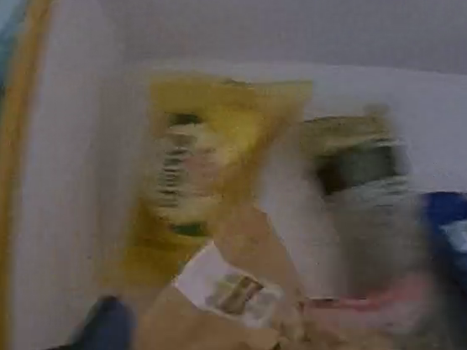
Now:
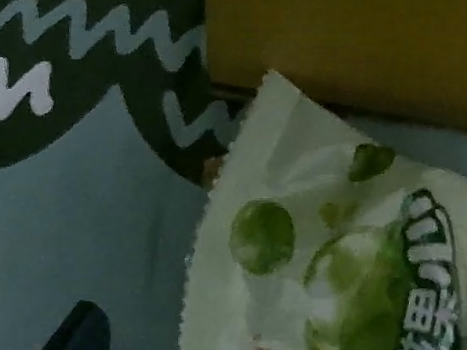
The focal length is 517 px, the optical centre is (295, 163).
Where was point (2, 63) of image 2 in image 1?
out of view
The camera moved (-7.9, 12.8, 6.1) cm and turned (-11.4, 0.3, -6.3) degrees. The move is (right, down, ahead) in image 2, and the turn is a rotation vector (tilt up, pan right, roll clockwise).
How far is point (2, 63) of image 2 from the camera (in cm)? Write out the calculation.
Same point in image 1: out of view, so can't triangulate
Depth ≈ 14.7 cm
